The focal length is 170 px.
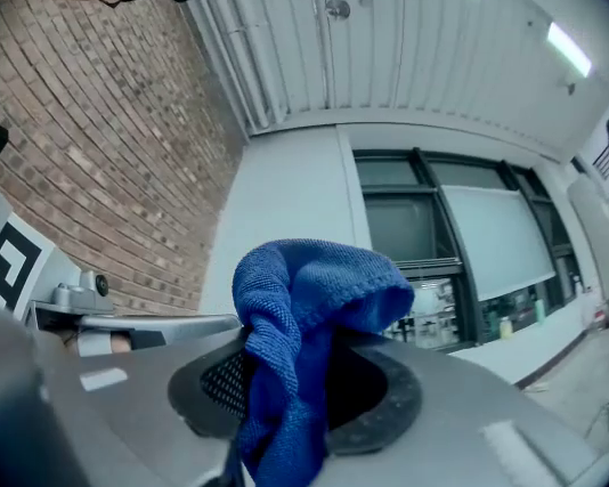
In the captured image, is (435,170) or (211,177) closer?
(211,177)

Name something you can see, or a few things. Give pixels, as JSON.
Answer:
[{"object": "cloth", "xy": [302, 355]}]

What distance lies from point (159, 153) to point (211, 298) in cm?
91.6

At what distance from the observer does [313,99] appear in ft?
5.163

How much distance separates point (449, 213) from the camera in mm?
1302

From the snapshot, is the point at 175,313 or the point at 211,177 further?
the point at 211,177

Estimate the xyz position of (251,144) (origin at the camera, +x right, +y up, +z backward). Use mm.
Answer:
(-591, 1122, -1735)

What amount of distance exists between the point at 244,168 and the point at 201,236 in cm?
85.6

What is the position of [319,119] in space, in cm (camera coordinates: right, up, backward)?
(17.5, 134.5, -162.8)

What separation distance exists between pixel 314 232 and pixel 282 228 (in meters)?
0.225

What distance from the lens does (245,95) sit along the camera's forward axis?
4.070 feet

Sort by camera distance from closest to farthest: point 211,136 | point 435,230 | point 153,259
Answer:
point 153,259 → point 211,136 → point 435,230

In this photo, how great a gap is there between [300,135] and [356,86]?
812mm

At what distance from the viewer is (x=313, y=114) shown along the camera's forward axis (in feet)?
5.473

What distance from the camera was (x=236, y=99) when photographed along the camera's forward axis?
134.4 cm

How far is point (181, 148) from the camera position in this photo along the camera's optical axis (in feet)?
2.730

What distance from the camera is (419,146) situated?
1725 millimetres

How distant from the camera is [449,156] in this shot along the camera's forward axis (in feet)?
5.640
